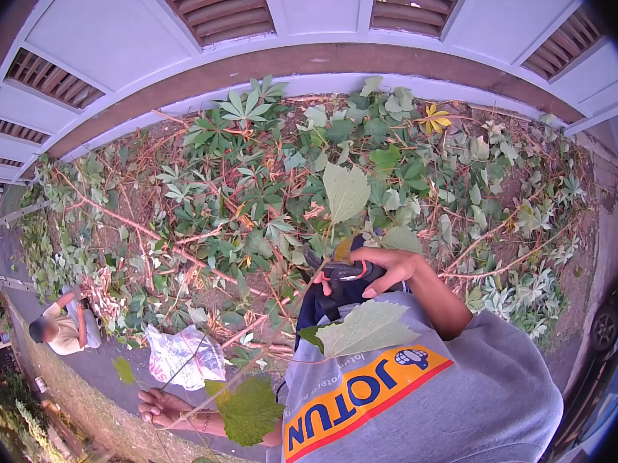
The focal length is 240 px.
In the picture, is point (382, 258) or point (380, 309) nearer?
point (380, 309)

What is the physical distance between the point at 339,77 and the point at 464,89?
837 millimetres

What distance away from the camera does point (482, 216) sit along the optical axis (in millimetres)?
1163

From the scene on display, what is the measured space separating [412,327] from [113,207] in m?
2.122

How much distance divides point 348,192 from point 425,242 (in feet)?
4.148

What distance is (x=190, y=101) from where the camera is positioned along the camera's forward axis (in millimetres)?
1208

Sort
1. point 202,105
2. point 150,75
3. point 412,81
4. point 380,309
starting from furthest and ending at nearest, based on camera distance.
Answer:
point 202,105
point 412,81
point 150,75
point 380,309

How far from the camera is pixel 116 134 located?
4.287 feet

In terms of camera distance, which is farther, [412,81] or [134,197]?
[134,197]

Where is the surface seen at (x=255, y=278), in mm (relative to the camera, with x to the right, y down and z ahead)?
(-319, 281, 1391)

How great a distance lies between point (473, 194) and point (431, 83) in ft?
2.367

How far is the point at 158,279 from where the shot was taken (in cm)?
141.4

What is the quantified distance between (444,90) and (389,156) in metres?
0.670

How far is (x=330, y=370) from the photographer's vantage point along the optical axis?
0.267m

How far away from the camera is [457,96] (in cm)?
117.2

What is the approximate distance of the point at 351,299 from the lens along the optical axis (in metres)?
0.372

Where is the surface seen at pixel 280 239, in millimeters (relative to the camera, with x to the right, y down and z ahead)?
(-160, 43, 1322)

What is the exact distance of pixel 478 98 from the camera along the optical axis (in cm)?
111.7

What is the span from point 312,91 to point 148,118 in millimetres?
1163

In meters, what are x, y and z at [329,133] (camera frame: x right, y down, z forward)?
(0.125, -0.591, 1.350)

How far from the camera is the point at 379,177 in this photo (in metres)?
1.260

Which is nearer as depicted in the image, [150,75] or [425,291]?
[425,291]

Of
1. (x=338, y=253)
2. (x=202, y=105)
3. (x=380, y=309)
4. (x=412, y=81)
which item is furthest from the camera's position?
(x=202, y=105)
